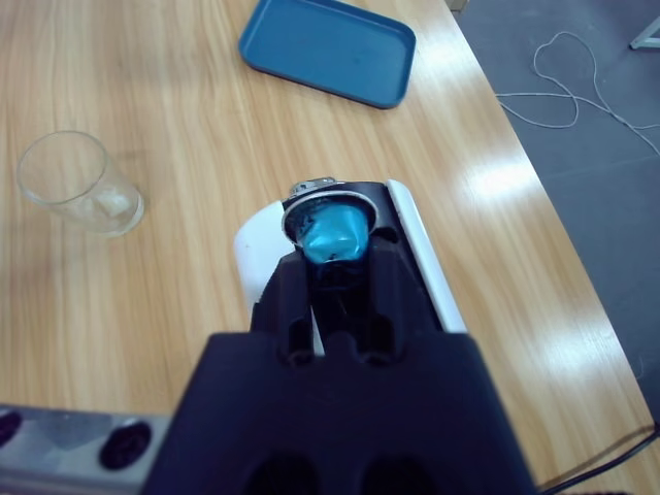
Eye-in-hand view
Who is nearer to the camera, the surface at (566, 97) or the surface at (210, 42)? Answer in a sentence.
Between the surface at (210, 42) and the surface at (566, 97), the nearer to the camera turns out to be the surface at (210, 42).

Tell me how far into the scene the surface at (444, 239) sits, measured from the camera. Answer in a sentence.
The camera sees the surface at (444, 239) at a depth of 15 inches.

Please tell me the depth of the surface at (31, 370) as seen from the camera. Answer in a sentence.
The estimated depth of the surface at (31, 370) from the camera is 11 inches.

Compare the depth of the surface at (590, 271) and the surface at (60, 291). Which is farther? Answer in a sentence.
Measured from the camera, the farther of the surface at (590, 271) and the surface at (60, 291) is the surface at (590, 271).

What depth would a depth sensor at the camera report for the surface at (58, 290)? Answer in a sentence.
Measured from the camera, the surface at (58, 290) is 12 inches away.

